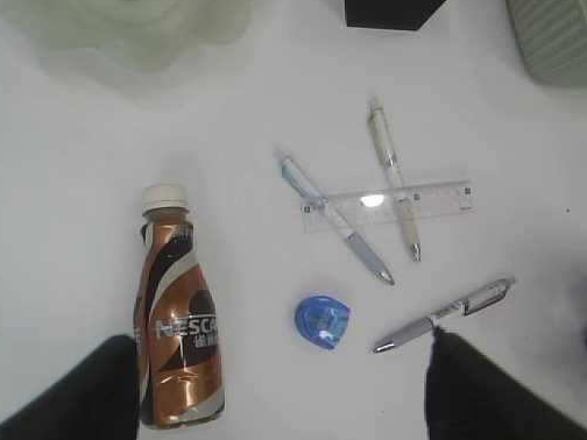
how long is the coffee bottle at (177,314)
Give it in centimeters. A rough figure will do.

Estimated 16 centimeters.

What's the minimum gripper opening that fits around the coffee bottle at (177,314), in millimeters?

Around 53 millimeters, I'd say.

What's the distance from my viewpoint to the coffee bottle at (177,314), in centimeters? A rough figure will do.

That's 38 centimeters.

